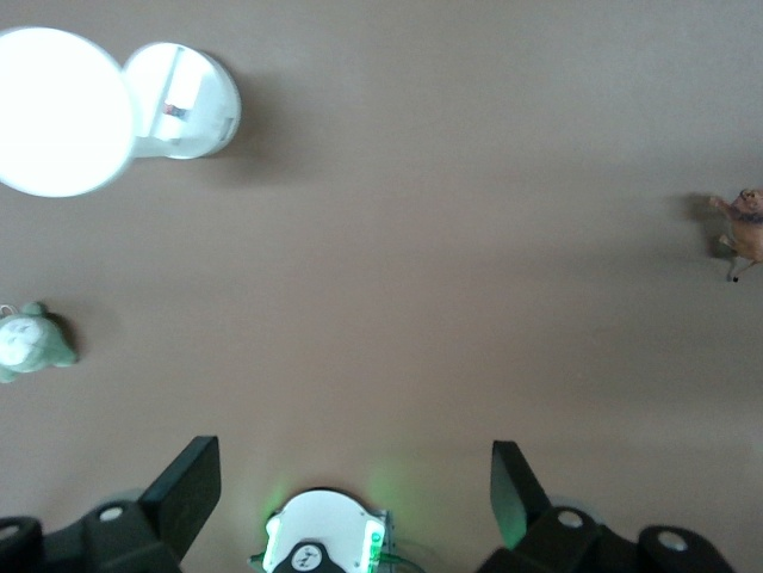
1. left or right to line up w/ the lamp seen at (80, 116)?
Left
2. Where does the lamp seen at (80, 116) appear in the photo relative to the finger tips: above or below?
Above
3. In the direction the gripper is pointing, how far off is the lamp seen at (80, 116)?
0.177 meters
